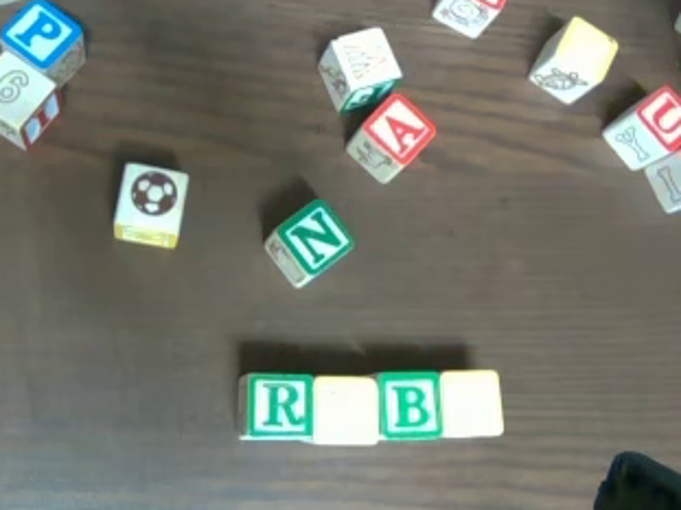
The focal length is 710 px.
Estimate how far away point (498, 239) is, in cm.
38.6
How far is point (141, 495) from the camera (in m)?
0.33
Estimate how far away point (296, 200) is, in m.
0.37
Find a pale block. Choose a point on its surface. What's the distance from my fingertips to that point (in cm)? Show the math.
Where the fingertips would meet: at (239, 495), depth ≈ 9.5 cm
Pale block: at (347, 395), depth ≈ 32.2 cm
Forward = object depth - fingertip depth = 32.2 - 9.5 = 22.7 cm
Right of the fingertips ≈ 4.6 cm
Down from the fingertips ≈ 3.5 cm
Total distance = √(forward² + right² + down²) = √(22.7² + 4.6² + 3.5²) = 23.4 cm
